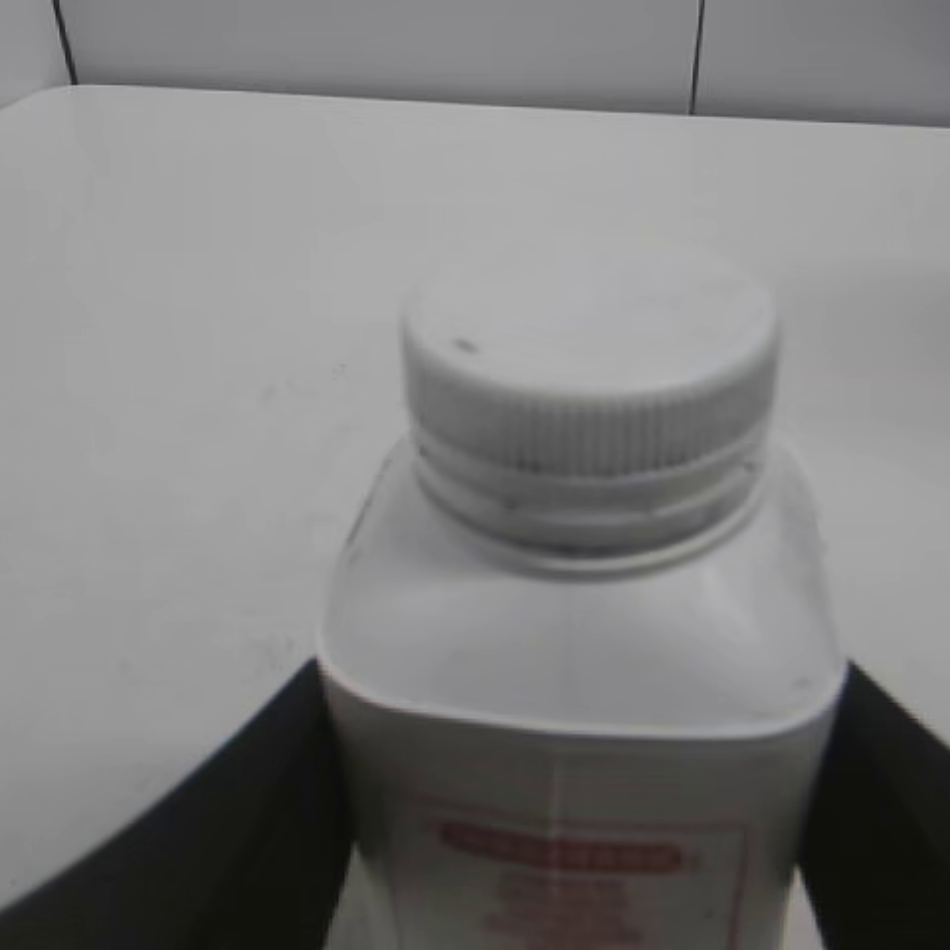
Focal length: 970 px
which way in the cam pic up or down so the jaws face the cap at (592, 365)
Up
